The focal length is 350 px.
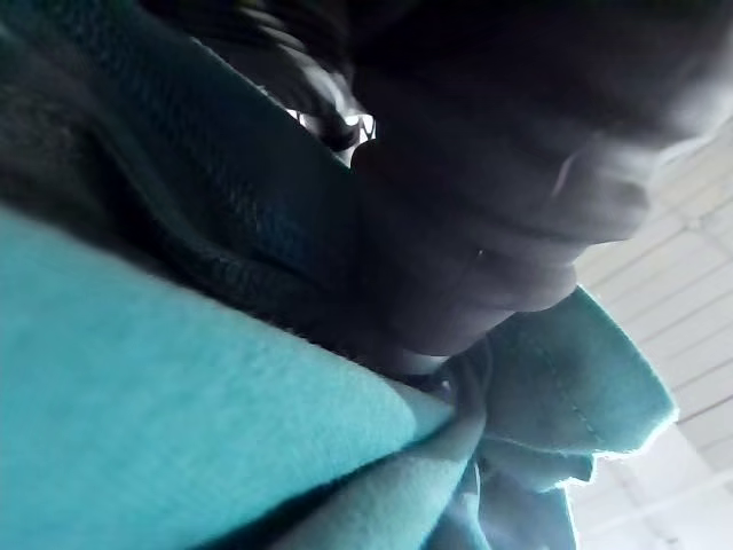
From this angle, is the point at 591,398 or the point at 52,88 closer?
the point at 52,88

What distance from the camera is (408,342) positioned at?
0.076 metres

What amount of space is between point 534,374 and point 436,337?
38 mm

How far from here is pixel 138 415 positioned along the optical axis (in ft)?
0.113

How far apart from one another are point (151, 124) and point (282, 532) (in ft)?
0.228

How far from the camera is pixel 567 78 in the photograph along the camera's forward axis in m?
0.046

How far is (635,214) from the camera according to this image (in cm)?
6.0

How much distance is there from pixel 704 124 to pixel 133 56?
9.2 centimetres

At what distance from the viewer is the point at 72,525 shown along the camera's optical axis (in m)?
0.032

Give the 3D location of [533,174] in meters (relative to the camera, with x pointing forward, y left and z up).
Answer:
(0.057, -0.026, 0.018)

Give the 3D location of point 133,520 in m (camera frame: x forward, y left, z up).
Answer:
(0.034, 0.024, -0.023)

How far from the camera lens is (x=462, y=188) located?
60 mm

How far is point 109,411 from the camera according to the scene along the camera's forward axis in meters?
0.033

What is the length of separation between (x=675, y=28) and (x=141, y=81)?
8.0 centimetres

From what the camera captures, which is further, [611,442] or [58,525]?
[611,442]

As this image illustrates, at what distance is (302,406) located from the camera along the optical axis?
1.88 inches

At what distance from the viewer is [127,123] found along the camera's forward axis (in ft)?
0.200

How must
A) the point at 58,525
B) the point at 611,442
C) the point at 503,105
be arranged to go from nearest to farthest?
the point at 58,525
the point at 503,105
the point at 611,442

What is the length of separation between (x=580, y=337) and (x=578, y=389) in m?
0.013

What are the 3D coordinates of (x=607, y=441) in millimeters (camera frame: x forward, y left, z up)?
(86, -57, -38)

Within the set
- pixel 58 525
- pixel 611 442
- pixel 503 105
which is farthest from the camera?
pixel 611 442

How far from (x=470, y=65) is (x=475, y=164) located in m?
0.015
